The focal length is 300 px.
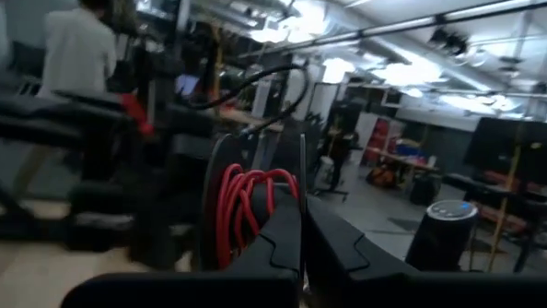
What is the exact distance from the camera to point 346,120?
4207 millimetres

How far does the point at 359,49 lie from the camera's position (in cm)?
525.4

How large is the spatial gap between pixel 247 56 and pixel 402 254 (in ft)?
13.005

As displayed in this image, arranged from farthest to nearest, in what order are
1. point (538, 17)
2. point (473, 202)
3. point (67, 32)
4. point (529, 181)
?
point (538, 17) > point (473, 202) > point (529, 181) > point (67, 32)

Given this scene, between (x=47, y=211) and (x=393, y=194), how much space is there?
5805mm

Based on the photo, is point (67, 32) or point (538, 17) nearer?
point (67, 32)

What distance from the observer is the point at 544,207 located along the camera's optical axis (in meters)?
1.978

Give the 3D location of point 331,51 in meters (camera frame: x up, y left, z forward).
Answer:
(1.803, -1.010, 5.288)

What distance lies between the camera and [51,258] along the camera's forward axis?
52.5 cm

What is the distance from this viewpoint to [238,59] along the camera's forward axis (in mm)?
5284

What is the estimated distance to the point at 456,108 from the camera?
521.9cm

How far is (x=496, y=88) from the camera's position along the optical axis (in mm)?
4728

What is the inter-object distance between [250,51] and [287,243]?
5527 mm

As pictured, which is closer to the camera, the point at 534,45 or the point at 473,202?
the point at 473,202

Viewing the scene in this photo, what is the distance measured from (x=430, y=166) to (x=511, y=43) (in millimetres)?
2193

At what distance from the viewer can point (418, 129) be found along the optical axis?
5.554m

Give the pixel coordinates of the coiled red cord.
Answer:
[243, 213]

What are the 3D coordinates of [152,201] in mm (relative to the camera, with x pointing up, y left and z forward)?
(-42, 106, 261)
